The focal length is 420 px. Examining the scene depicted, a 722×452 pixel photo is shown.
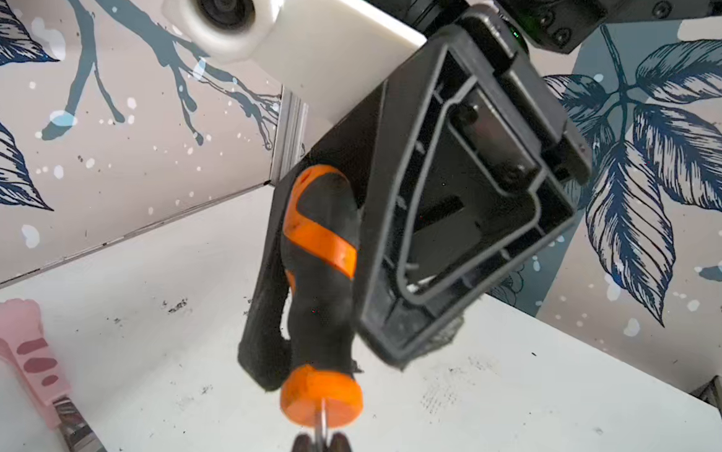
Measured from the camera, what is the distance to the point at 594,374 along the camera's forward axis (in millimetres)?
548

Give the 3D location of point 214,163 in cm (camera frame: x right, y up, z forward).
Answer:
(-25.0, 10.0, 68.1)

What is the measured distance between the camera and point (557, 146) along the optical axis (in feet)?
0.46

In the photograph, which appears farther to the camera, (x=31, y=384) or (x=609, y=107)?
(x=609, y=107)

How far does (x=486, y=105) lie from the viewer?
12.2 centimetres

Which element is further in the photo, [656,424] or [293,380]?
[656,424]

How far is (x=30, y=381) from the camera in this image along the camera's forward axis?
30.2 cm

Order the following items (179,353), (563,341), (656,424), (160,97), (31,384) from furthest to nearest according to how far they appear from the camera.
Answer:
1. (563,341)
2. (160,97)
3. (656,424)
4. (179,353)
5. (31,384)

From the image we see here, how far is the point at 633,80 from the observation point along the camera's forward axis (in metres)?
0.55

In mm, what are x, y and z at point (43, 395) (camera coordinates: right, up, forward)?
(-241, -120, 296)

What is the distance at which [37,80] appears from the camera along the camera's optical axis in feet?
1.33

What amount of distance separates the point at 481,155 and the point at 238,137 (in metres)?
0.65

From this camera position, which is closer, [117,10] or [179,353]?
[179,353]

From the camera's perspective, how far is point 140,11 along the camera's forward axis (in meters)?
0.48

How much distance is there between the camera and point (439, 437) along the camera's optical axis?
1.335 feet

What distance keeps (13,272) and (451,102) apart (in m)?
0.54

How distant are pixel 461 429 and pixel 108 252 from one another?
44.8cm

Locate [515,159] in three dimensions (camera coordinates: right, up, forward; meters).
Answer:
(0.044, 0.018, 0.127)

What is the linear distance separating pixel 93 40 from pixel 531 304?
0.70m

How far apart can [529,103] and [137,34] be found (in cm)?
51.6

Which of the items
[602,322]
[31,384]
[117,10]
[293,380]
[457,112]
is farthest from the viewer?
[602,322]

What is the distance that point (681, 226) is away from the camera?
0.58m

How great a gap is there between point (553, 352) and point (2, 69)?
69.3 centimetres
